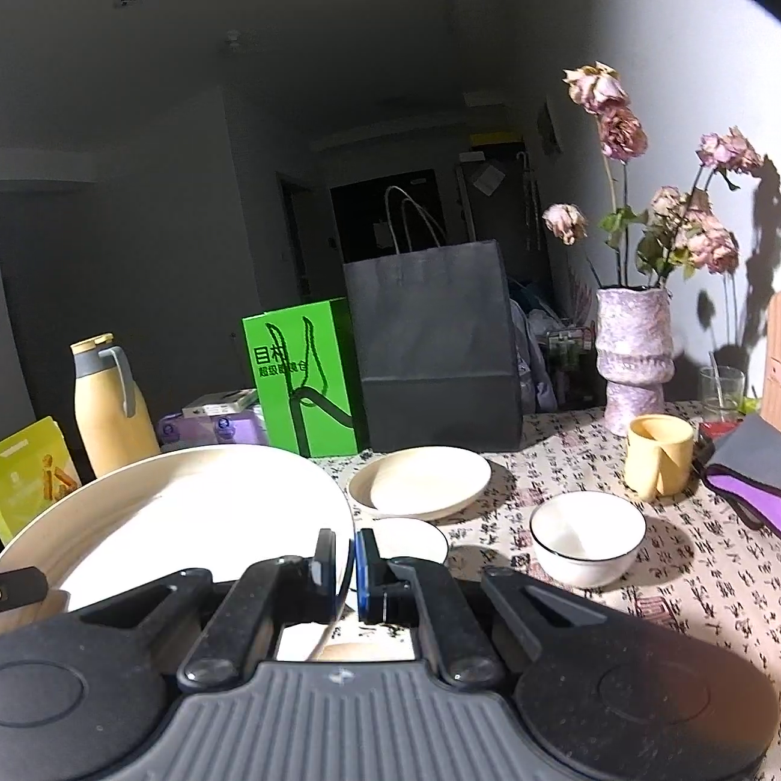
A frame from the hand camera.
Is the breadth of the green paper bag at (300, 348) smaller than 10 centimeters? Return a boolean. False
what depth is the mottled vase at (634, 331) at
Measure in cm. ~57.0 centimeters
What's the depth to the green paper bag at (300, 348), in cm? ~77.3 centimeters
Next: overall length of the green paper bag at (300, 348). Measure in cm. ~27.6 centimeters
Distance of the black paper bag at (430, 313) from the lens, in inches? ~26.5 inches
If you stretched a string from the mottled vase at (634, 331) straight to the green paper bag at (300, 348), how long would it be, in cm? ~56.1 centimeters
